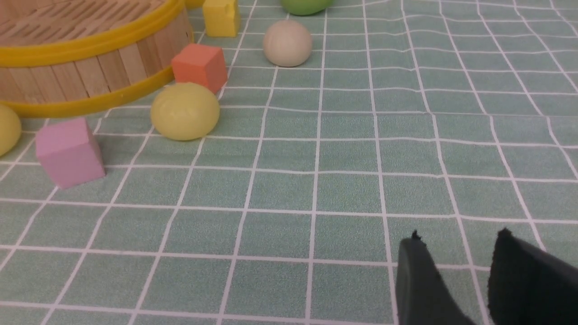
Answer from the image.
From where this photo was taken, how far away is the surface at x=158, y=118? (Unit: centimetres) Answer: 31.9
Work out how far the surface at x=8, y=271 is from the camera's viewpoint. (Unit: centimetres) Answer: 25.5
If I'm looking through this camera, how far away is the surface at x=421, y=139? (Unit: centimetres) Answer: 32.9
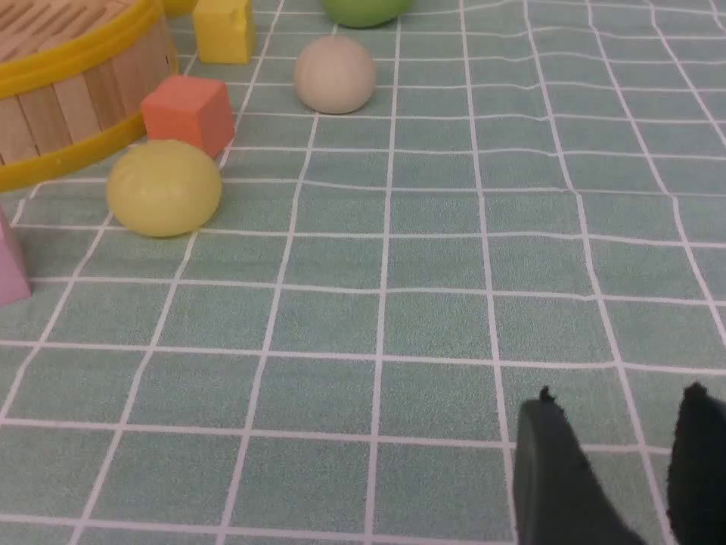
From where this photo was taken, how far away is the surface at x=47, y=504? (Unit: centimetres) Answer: 23.3
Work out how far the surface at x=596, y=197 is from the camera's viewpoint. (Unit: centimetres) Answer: 35.6
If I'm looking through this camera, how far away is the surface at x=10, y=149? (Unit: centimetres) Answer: 34.7
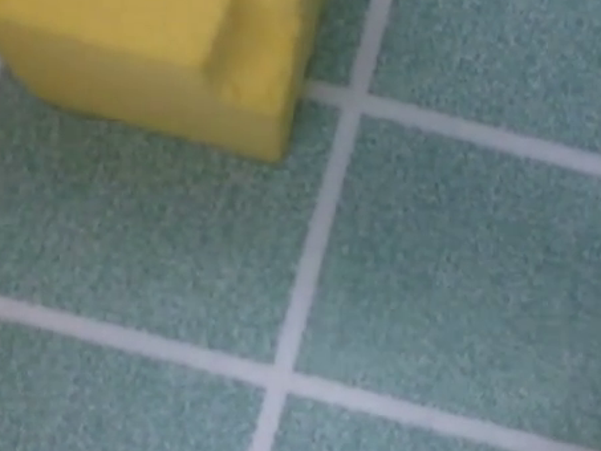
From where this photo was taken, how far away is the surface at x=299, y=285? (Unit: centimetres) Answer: 16.9
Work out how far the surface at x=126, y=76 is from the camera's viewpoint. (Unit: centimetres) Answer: 15.0
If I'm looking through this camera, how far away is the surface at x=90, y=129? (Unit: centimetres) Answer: 17.6
